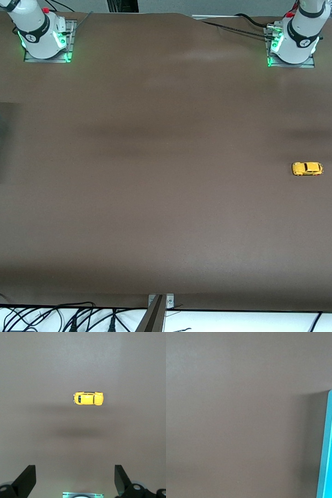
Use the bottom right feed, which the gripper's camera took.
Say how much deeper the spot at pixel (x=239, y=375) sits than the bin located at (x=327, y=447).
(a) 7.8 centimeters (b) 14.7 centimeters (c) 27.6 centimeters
a

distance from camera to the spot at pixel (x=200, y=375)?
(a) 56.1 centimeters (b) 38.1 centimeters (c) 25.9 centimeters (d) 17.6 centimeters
a

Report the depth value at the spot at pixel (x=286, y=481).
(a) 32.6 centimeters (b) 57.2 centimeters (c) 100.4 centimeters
b

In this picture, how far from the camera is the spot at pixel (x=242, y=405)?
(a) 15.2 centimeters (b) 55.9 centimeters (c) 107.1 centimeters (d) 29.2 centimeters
b

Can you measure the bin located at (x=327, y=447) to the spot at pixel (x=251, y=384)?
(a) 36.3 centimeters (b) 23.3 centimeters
b

